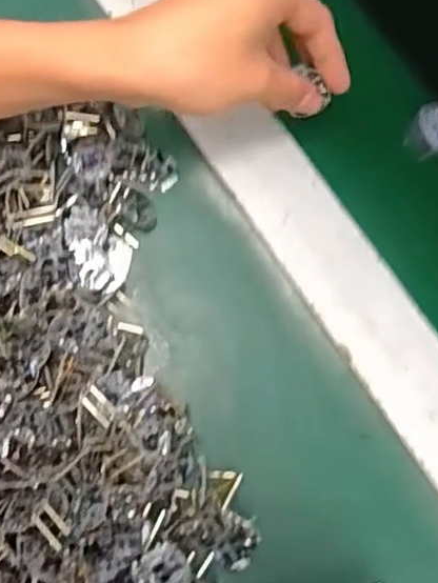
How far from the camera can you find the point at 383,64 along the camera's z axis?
44.0 centimetres

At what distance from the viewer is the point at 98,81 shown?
313 mm

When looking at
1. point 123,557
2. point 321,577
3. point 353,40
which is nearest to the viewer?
point 123,557

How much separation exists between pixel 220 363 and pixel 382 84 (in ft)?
0.68

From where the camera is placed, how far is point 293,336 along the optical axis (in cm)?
39.5

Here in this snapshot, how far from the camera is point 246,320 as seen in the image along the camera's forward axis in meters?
0.40

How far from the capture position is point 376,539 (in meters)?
0.39

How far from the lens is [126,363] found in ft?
1.20

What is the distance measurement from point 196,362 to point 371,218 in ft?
0.51

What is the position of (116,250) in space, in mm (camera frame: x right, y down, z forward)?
(-59, -23, 389)

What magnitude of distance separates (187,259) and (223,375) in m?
0.07

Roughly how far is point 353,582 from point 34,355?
0.20 meters

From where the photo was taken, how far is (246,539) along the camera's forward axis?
372 millimetres

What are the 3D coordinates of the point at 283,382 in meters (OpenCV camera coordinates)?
(0.033, 0.048, 0.389)

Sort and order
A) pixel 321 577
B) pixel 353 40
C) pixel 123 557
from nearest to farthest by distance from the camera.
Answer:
pixel 123 557, pixel 321 577, pixel 353 40

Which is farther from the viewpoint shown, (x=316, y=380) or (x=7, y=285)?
(x=316, y=380)

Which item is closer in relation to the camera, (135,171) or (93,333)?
(93,333)

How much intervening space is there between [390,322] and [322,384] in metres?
0.05

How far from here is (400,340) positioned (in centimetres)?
40.2

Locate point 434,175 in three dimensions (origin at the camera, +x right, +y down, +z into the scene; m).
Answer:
(0.129, -0.072, 0.440)

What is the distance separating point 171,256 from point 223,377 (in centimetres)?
7.4

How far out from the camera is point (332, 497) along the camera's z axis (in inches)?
15.23
